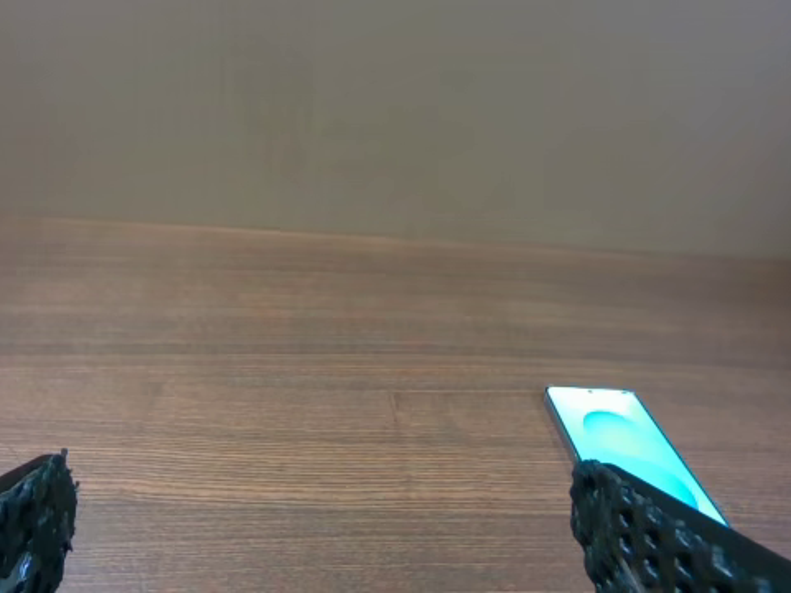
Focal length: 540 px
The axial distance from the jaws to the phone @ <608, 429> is 0.22 meters.
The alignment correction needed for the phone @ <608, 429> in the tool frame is 0.19 meters right and 0.17 meters down.
